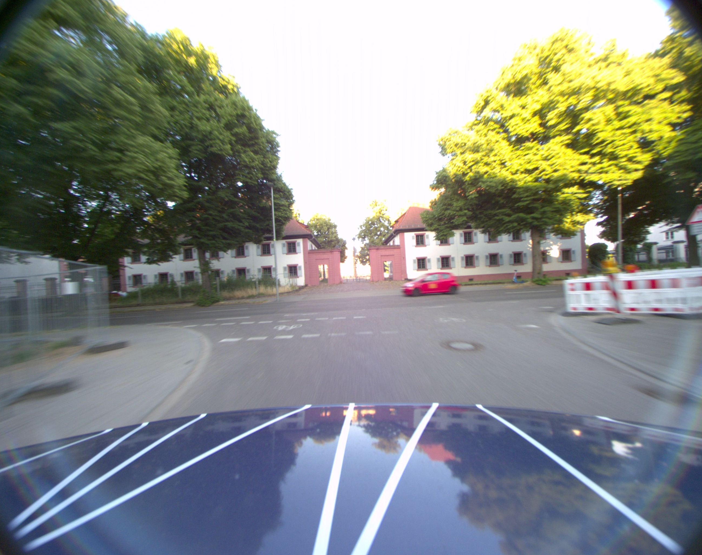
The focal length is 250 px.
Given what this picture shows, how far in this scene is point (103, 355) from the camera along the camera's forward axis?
5654 millimetres

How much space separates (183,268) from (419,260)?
29414 millimetres

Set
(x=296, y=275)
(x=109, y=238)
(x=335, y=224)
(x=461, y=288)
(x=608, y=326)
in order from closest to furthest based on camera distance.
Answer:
(x=608, y=326) → (x=461, y=288) → (x=109, y=238) → (x=296, y=275) → (x=335, y=224)

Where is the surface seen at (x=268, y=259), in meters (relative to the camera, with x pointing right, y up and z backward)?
(-10.21, 2.24, -30.79)

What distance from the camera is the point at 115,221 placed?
2126 cm

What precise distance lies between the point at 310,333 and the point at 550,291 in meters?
15.2

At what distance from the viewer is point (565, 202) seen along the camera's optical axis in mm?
16796

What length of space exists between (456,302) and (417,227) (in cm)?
1959

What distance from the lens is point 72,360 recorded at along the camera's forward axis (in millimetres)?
5498

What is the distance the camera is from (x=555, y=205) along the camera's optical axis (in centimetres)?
1757

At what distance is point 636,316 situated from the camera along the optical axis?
6.50 meters

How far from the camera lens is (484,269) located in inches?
1219

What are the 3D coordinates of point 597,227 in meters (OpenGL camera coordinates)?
(21.89, 4.47, -21.81)

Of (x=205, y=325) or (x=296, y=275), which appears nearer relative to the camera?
(x=205, y=325)

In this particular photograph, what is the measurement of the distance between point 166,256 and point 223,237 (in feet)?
31.0

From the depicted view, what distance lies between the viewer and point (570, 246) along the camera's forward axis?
101 ft

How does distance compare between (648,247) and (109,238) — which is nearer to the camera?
(109,238)

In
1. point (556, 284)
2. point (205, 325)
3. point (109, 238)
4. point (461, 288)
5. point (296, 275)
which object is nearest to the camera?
point (205, 325)

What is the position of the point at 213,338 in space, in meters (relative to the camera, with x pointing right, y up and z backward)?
(-4.14, -1.84, -7.46)

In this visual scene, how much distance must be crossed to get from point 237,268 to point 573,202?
32639mm

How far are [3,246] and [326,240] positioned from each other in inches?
1597

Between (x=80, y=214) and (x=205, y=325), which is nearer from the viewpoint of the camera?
(x=205, y=325)

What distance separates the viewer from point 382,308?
40.0 feet
